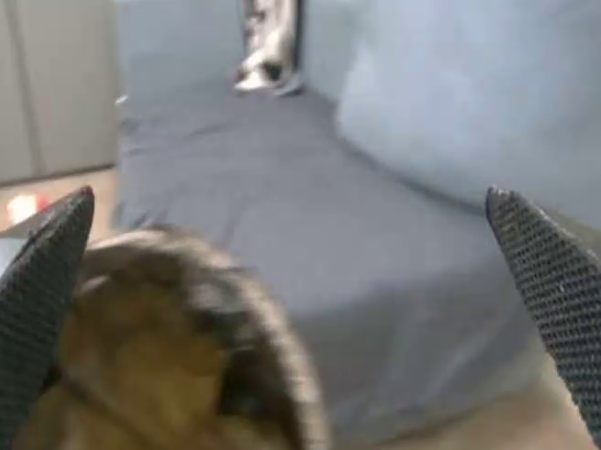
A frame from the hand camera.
Prompt: Could you check if the point at (310, 27) is closer to the camera than 100 inches?
Response: yes

Prompt: Could you check if the point at (221, 152) is closer to the camera than 63 inches?
Response: yes

Prompt: Could you check if the point at (395, 223) is closer to the camera than 19 inches?
Response: no

Prompt: Could you check if the point at (318, 243) is closer to the camera than 20 inches?
Response: no

Prompt: Could you check if the point at (428, 367) is closer to the camera than 61 inches?
Response: yes

Prompt: Could you check if the point at (279, 38) is closer to the camera than 46 inches?
Response: no

Prompt: Compute the norm of the vector from the point at (301, 224) to the point at (428, 367).
Response: Best guess: 10.8 inches.

Prompt: What's the depth to the point at (301, 224)?
Response: I'd estimate 32.4 inches.

